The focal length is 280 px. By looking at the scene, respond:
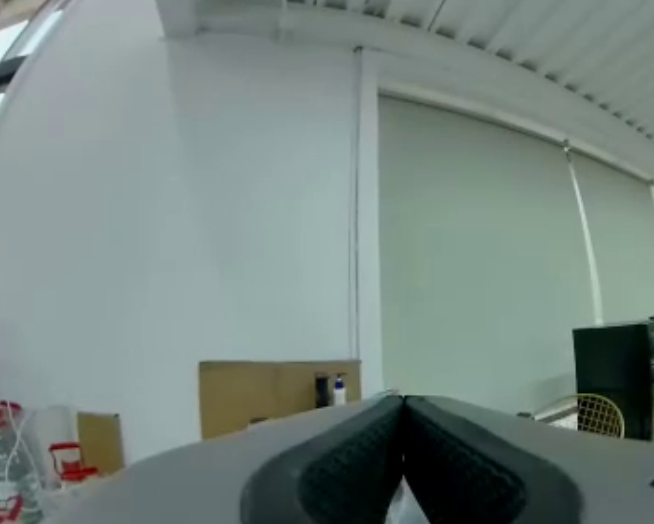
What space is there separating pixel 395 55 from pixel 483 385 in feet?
6.620

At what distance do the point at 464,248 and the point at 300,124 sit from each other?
3.614ft

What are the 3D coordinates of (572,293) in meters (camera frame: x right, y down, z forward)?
(1.665, 0.237, 1.453)

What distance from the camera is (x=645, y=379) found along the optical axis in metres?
0.649

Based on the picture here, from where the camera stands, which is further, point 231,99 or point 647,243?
point 647,243

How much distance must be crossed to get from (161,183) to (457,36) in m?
1.948

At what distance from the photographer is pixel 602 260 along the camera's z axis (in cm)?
154.7

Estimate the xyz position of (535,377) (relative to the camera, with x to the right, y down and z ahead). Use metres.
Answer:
(1.208, 0.723, 1.311)

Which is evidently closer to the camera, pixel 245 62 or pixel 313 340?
pixel 313 340

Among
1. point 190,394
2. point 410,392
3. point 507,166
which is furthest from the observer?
point 507,166

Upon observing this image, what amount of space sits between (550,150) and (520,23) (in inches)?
41.06

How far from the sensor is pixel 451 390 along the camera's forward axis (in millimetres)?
1269

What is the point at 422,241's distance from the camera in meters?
1.431

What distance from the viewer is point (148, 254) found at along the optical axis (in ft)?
3.759

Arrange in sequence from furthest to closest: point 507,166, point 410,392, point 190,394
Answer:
1. point 507,166
2. point 410,392
3. point 190,394

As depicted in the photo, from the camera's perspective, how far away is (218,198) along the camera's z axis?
1219 millimetres

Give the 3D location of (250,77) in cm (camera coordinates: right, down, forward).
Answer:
(-44.7, -96.4, 136.8)

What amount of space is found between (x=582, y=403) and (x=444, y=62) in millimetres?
2164

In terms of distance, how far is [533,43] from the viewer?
128.0cm

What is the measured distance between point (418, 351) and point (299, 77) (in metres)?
1.575

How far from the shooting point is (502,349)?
1334mm

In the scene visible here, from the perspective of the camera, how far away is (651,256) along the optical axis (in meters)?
1.642

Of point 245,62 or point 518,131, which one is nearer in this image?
point 245,62
